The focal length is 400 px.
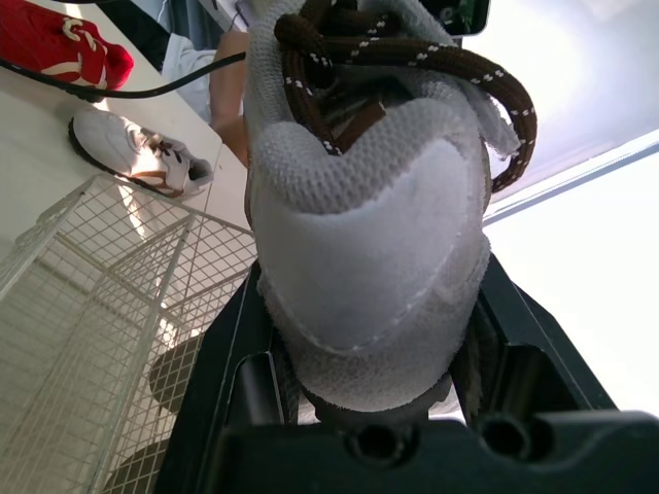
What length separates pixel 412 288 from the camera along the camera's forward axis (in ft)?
0.193

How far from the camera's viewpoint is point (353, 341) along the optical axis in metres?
0.060

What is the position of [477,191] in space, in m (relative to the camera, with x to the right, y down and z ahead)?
(0.024, -0.008, 0.064)

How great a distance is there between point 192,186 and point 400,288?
18.54 inches

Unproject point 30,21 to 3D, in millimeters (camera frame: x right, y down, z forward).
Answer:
(-289, -217, 384)

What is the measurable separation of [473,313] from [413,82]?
42 mm

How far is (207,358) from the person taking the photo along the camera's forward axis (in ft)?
0.207

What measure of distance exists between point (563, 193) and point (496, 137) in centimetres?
123.5

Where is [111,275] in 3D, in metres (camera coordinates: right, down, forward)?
(-0.203, 0.029, 0.372)

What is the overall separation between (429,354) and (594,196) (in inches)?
47.98

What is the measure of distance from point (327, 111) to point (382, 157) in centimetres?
2.5

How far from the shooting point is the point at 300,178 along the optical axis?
0.193 ft

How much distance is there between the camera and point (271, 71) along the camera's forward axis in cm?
7.4

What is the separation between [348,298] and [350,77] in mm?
43

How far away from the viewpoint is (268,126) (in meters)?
0.069

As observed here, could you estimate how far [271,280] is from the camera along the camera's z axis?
0.064 meters

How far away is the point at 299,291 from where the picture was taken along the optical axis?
0.198 ft

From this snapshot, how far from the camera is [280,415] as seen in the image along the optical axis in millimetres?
66
